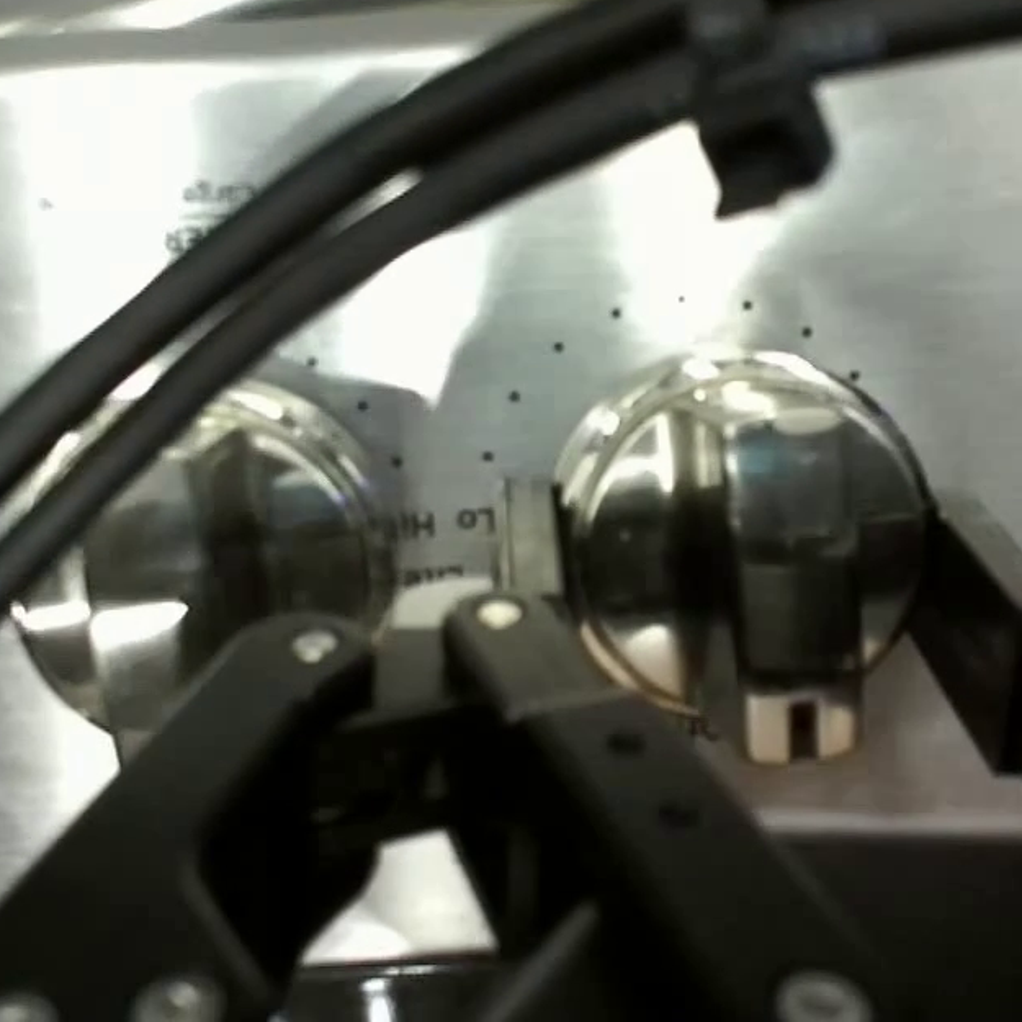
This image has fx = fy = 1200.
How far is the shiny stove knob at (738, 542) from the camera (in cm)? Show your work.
Physical size ≈ 4.9 cm
Edge pixels: (558, 467), (908, 614)
Size in pixels = sqrt((908 - 558)^2 + (614 - 467)^2) = 380 px
Depth = focal length * physical size / size in pixels = 1200 * 4.9 / 380 = 15.5 cm
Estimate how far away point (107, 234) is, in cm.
16.5
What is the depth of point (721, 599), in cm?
14.7
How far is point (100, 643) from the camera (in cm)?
14.7
